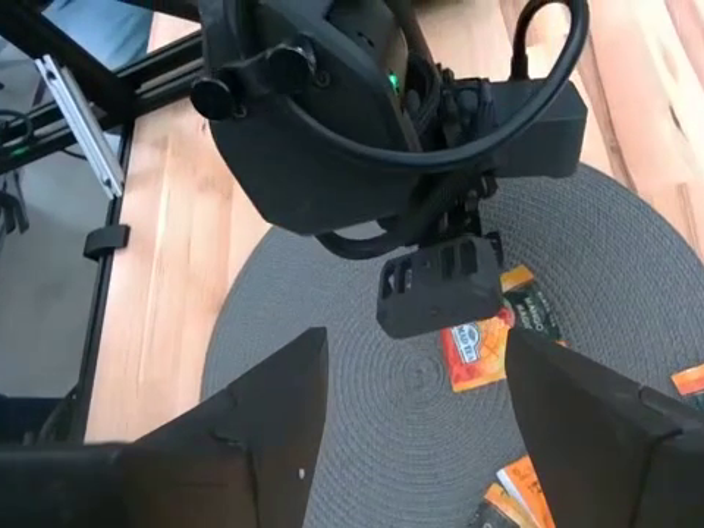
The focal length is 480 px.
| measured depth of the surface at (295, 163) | 142mm |
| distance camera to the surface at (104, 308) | 486mm |
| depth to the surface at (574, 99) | 208mm |
